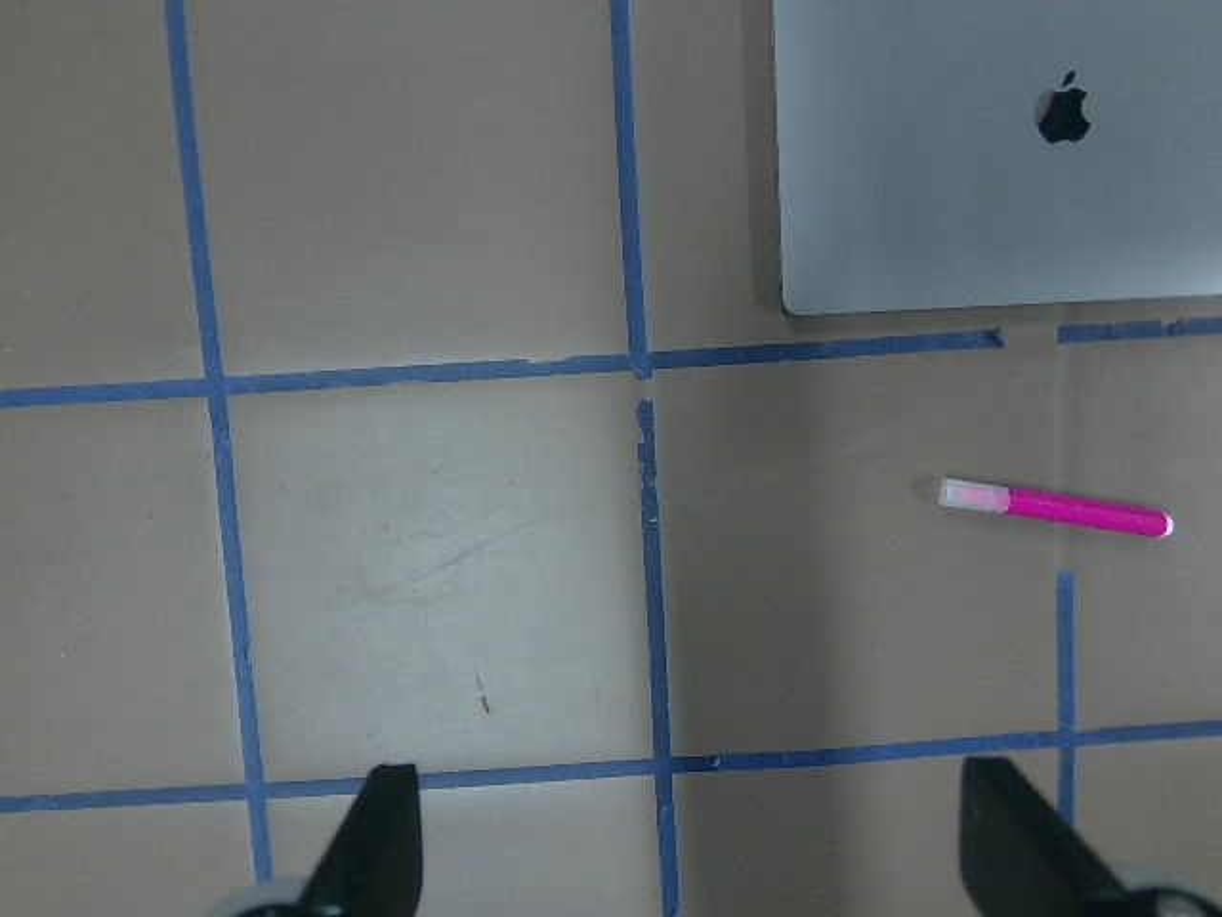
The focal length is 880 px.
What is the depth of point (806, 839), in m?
0.528
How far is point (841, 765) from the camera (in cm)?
52.3
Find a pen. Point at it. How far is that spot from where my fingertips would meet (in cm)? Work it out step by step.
Where the fingertips would meet: at (684, 778), depth ≈ 16.0 cm
Pen: at (1054, 505), depth ≈ 49.7 cm
Ahead = object depth - fingertip depth = 49.7 - 16.0 = 33.7 cm
Right of the fingertips ≈ 23.3 cm
Down from the fingertips ≈ -3.1 cm
Distance = sqrt(ahead^2 + right^2 + down^2) = sqrt(33.7^2 + 23.3^2 + (-3.1)^2) = 41.1 cm
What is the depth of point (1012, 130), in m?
0.477
